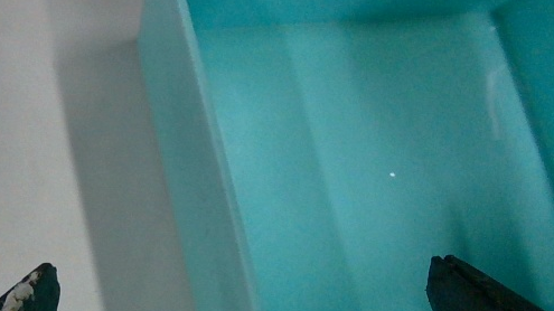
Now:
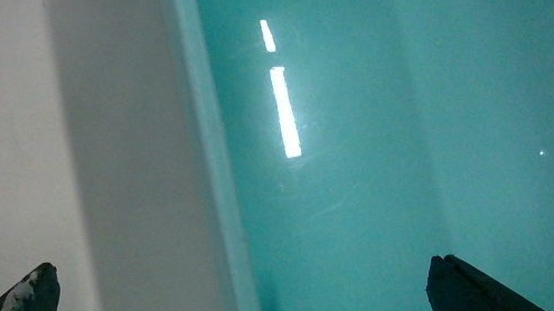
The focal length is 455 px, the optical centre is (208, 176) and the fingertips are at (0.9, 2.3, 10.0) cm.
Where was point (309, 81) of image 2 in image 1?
[243, 125]
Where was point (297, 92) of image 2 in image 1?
[237, 134]
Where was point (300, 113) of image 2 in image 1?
[239, 148]
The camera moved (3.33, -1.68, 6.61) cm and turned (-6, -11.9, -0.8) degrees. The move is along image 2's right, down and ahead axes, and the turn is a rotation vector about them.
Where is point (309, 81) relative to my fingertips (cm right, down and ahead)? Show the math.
In image 1: (243, 125)
Lens distortion: small
Corrected for the turn = (243, 125) rotated by (6, 11.9, 0.8) degrees = (344, 74)
Disparity in x = 344 - 309 = 35 px
Pixels from centre = 344 - 208 = 136 px
Depth = (focal length * move right - pixels from centre * move ahead) / disparity = (455 * 3.33 - 136 * 6.61) / 35 = (1515.15 - 898.96) / 35 = 616.19 / 35 = 17.6 cm
Right of the camera = (x - centre x) * depth / focal length = (309 - 208) * 17.6 / 455 = 3.9 cm
Down from the camera = (y - centre y) * depth / focal length = (81 - 176) * 17.6 / 455 = -3.7 cm
Offset = (right, down, depth) - fingertips = (3.9, -3.7, 17.6) - (0.9, 2.3, 10.0) = (3.0, -6.0, 7.6) cm
Between the fingers? no
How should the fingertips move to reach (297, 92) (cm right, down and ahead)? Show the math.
In image 1: (237, 134)
Lens distortion: small
Corrected for the turn = (237, 134) rotated by (6, 11.9, 0.8) degrees = (337, 84)
Disparity in x = 337 - 297 = 40 px
Pixels from centre = 337 - 208 = 129 px
Depth = (focal length * move right - pixels from centre * move ahead) / disparity = (455 * 3.33 - 129 * 6.61) / 40 = (1515.15 - 852.69) / 40 = 662.46 / 40 = 16.6 cm
Right of the camera = (x - centre x) * depth / focal length = (297 - 208) * 16.6 / 455 = 3.2 cm
Down from the camera = (y - centre y) * depth / focal length = (92 - 176) * 16.6 / 455 = -3.1 cm
Offset = (right, down, depth) - fingertips = (3.2, -3.1, 16.6) - (0.9, 2.3, 10.0) = (2.3, -5.4, 6.6) cm
Between the fingers? no
